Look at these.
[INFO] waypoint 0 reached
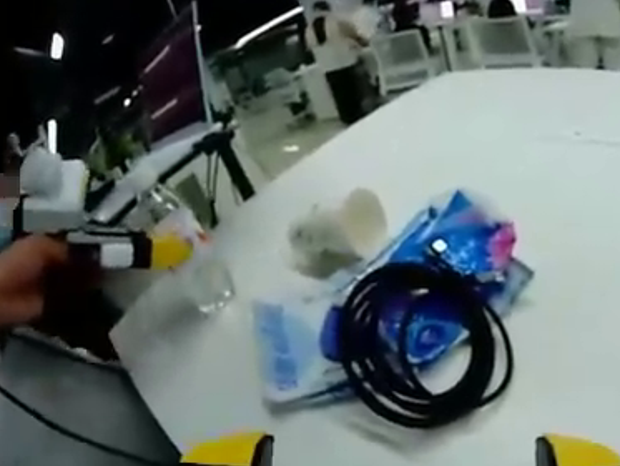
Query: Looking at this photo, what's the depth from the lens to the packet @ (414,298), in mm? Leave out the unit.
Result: 220
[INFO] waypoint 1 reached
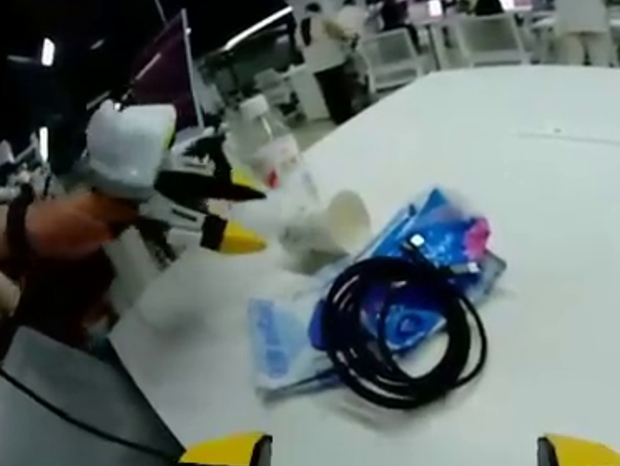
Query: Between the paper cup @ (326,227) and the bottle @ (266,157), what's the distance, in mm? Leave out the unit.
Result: 144
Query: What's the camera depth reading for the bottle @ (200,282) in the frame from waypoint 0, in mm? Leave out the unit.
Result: 361
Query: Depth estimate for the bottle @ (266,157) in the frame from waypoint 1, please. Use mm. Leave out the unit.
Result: 426
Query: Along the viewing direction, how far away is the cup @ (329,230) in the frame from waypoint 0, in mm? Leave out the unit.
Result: 320
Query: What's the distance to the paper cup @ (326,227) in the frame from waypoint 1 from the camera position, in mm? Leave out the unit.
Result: 336
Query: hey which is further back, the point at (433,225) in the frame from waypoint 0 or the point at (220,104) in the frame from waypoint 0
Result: point at (220,104) in the frame from waypoint 0
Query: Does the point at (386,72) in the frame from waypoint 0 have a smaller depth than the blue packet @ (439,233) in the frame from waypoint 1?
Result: Nope.
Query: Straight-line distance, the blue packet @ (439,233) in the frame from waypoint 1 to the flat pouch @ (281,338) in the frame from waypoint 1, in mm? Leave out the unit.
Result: 163
